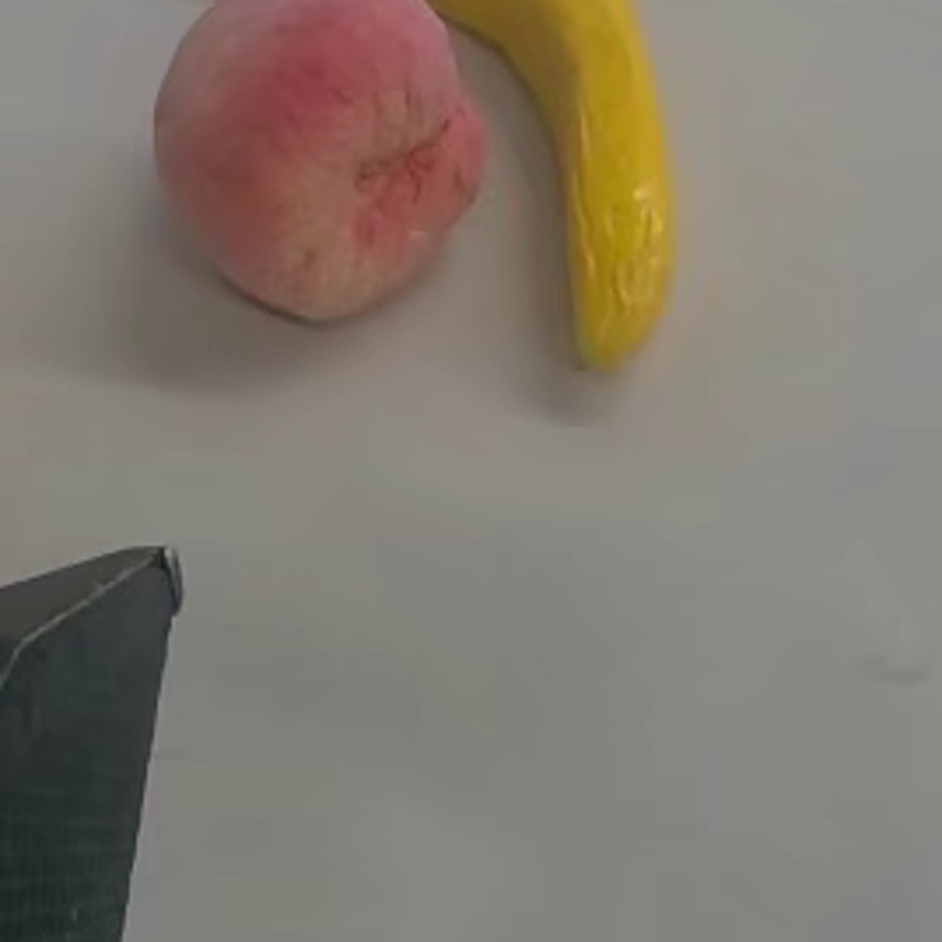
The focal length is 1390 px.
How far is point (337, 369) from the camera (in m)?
0.23
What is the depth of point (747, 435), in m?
0.23
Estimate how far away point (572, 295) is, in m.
0.24
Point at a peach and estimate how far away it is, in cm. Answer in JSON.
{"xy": [320, 134], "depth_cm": 21.8}
